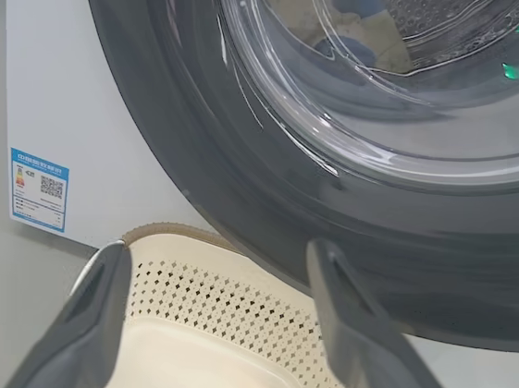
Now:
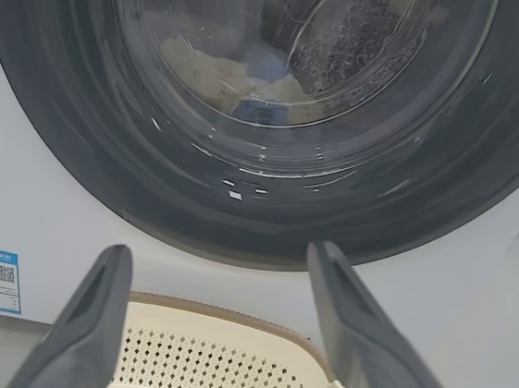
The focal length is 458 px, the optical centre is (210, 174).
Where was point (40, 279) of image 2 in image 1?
[88, 198]
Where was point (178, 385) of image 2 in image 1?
[204, 325]
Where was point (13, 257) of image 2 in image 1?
[64, 171]
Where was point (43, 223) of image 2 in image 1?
[101, 140]
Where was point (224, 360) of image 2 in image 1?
[256, 305]
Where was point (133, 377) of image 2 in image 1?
[160, 310]
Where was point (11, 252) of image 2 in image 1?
[63, 166]
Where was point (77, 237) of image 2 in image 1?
[133, 161]
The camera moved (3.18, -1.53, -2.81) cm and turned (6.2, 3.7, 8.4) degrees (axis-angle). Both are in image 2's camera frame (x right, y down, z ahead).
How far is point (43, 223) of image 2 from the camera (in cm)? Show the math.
In image 1: (101, 140)
Lens distortion: small
With the camera's turn undone = (101, 140) rotated by (-6.2, -3.7, -8.4) degrees = (69, 208)
Shift in x = 69 − 43 = 26 px
Pixels from centre = 69 − 210 = -141 px
Depth = (focal length × move right − pixels from centre × move ahead) ÷ shift = (458 × 3.18 − (-141) × (-2.81)) ÷ 26 = (1456.44 − 396.21) ÷ 26 = 1060.23 ÷ 26 = 40.8 cm
